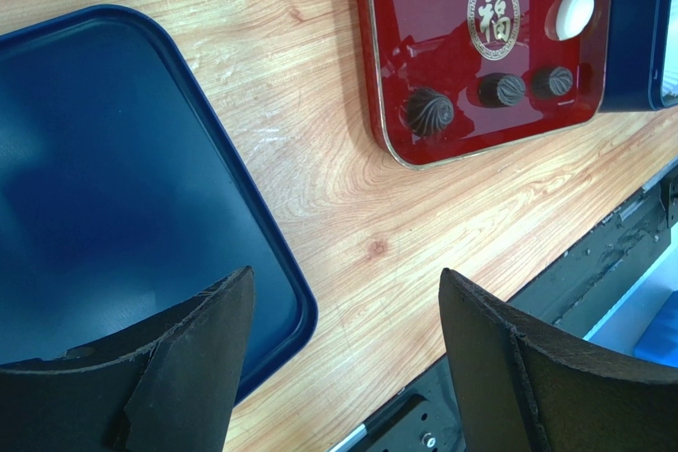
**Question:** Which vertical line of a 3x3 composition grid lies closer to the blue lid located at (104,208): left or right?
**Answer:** Left

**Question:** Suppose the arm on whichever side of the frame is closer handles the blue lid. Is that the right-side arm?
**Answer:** No

